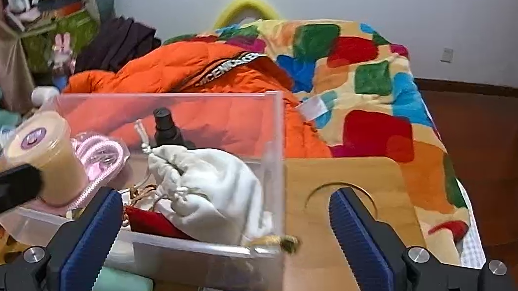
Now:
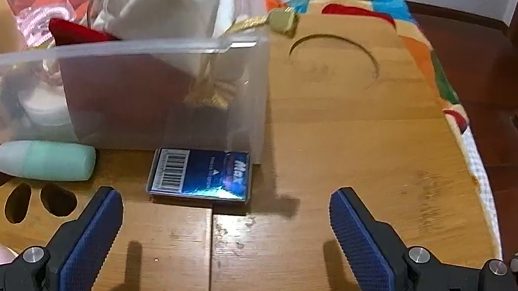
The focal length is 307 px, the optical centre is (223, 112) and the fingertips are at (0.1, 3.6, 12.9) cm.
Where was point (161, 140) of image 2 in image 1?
[203, 281]
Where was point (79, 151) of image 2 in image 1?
[141, 284]
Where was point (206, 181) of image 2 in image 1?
out of view
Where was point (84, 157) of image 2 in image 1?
[145, 288]
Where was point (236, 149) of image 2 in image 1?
out of view
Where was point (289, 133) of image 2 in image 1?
[296, 275]
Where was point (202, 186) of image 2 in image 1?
out of view
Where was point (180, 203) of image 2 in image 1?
out of view
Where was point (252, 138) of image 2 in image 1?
[267, 288]
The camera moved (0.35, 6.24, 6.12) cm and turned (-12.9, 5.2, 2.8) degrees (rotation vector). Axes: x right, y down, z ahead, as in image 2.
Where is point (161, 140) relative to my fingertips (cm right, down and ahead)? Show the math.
Same point in image 1: (203, 281)
Lens distortion: too large to triangulate
Depth ≈ 15.6 cm
Right of the camera = (x - centre x) × depth / focal length = (161 - 223) × 15.6 / 307 = -3.2 cm
Down from the camera = (y - centre y) × depth / focal length = (140 - 112) × 15.6 / 307 = 1.4 cm
From the fingertips = (right, down, depth) - fingertips = (-3.2, 1.4, 15.6) - (0.1, 3.6, 12.9) = (-3.3, -2.2, 2.7) cm
If I closed now, would that point be between the fingertips? no
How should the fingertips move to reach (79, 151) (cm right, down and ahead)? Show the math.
Same point in image 1: (141, 284)
Lens distortion: too large to triangulate
Depth ≈ 15.1 cm
Right of the camera ≈ -7.7 cm
Down from the camera ≈ 2.1 cm
From the fingertips = (right, down, depth) - fingertips = (-7.7, 2.1, 15.1) - (0.1, 3.6, 12.9) = (-7.8, -1.5, 2.2) cm
If I closed now, would that point be between the fingertips? no
